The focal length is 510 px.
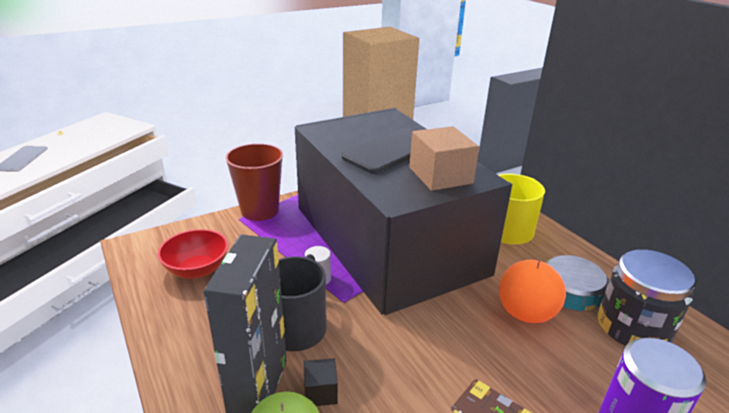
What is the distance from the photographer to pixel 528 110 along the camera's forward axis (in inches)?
87.38

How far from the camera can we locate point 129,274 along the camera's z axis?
0.727m

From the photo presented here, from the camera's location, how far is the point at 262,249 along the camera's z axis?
491 mm

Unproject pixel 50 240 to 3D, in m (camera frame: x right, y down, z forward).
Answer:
(-0.922, 0.100, 1.508)

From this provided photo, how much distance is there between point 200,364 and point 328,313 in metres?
0.167

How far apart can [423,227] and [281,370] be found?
0.233 metres

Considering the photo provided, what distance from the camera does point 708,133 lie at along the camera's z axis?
87.0 cm

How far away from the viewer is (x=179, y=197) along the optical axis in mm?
1615

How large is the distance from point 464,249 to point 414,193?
111 mm

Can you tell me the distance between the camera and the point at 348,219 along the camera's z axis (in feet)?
2.270

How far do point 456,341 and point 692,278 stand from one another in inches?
11.12

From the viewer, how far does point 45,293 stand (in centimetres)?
128.1

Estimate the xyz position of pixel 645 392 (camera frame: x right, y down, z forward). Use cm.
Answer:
(24.2, 16.0, 44.3)

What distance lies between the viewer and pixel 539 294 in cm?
62.1

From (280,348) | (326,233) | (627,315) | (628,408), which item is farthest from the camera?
(326,233)

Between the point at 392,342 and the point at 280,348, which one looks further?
the point at 392,342

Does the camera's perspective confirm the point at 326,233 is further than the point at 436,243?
Yes
